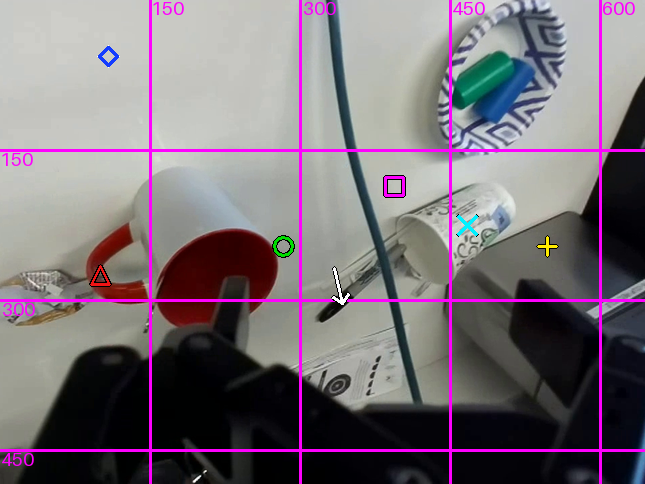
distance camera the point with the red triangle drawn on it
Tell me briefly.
Its depth is about 41.7 cm.
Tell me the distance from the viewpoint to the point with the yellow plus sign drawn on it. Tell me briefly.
Maybe 69.3 cm.
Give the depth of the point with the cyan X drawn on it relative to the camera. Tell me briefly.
Roughly 53.8 cm.
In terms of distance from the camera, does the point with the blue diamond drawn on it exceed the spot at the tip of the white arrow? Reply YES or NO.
NO
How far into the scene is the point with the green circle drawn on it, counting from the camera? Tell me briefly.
Maybe 50.5 cm.
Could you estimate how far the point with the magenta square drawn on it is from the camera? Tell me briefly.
About 53.5 cm.
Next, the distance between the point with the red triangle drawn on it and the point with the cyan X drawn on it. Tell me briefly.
approx 37.0 cm
